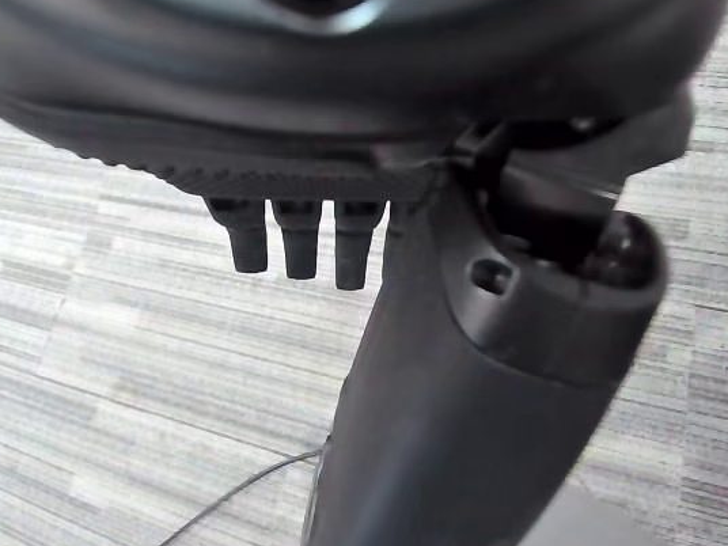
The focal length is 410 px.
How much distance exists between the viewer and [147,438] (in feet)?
2.007

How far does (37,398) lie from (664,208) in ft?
3.343

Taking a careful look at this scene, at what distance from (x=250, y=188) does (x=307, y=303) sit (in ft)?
1.809

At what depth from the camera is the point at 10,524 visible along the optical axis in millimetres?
613

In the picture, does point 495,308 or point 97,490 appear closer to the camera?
point 495,308

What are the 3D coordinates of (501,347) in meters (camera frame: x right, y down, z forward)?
(0.021, 0.011, 0.063)

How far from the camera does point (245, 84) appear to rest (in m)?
0.049

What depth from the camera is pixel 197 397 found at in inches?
24.22

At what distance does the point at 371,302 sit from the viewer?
60.5 centimetres

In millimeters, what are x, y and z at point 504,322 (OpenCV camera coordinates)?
(21, 7, 61)

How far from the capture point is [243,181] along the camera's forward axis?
0.250 feet

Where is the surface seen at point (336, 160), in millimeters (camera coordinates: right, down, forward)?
(-4, -17, 61)

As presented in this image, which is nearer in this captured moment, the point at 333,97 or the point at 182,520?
the point at 333,97

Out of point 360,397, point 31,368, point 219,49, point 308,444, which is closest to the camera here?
point 219,49

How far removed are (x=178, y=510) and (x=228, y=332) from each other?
26.3 centimetres

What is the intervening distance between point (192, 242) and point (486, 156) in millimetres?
701

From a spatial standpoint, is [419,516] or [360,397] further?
[360,397]

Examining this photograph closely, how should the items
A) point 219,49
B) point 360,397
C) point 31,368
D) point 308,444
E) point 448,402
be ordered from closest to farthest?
point 219,49 → point 448,402 → point 360,397 → point 308,444 → point 31,368

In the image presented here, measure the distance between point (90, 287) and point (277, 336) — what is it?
1.206 ft

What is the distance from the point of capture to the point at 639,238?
63mm

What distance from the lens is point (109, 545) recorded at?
1.900 ft

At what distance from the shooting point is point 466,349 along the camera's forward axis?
65 mm

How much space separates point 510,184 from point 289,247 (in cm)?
9.8
